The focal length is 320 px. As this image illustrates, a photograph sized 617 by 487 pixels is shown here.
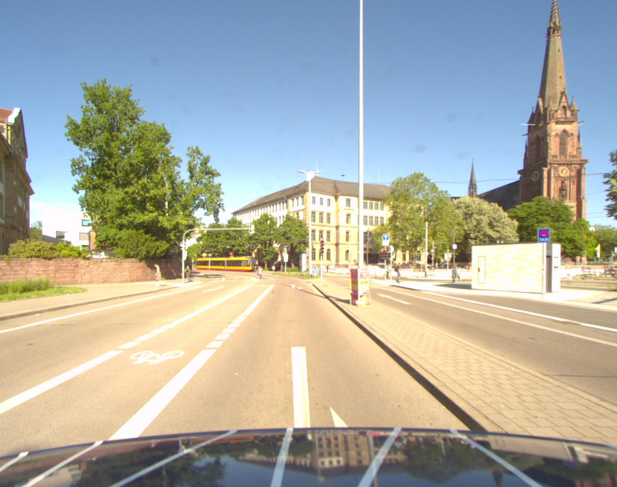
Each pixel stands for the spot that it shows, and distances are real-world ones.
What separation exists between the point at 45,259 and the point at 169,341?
74.8ft

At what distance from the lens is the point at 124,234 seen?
1193 inches

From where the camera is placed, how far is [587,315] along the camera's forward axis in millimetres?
11092

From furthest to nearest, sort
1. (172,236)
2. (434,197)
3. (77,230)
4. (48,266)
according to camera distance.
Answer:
(77,230) > (434,197) > (172,236) > (48,266)

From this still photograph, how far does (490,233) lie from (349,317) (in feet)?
232

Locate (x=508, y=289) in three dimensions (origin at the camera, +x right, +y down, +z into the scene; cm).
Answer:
(1151, 275, 1900)

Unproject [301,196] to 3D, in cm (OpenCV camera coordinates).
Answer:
(-210, -1136, 7939)

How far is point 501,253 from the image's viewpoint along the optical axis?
1942 cm

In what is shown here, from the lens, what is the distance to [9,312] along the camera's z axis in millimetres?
11016

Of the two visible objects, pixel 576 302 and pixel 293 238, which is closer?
pixel 576 302

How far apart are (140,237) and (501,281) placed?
30.5m

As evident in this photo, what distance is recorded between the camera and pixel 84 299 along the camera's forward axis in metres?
15.4

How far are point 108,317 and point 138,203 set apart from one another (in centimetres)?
2478

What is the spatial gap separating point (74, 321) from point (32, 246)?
1794 cm

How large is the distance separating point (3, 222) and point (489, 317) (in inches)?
1977

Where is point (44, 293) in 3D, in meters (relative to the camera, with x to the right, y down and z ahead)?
(-14.44, 2.69, 16.35)

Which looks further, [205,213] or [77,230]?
[77,230]

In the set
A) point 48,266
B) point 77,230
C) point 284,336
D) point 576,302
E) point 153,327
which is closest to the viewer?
point 284,336

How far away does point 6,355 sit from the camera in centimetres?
594

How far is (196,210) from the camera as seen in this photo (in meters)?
35.9

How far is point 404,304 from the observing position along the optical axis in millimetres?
13359

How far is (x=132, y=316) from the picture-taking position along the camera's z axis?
1093cm
